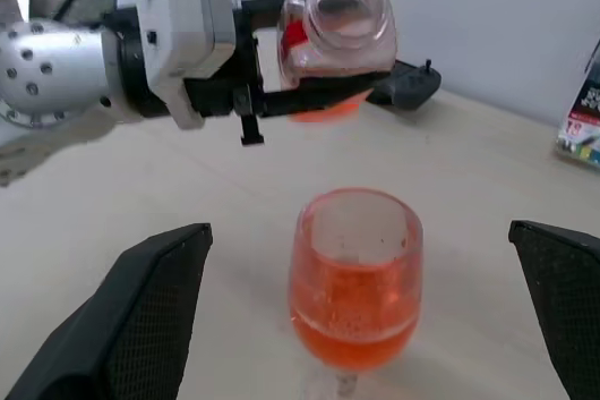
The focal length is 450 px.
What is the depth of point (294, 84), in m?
0.235
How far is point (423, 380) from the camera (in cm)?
32.4
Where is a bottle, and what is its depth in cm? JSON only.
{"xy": [336, 31], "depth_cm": 21.0}
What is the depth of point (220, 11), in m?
0.182
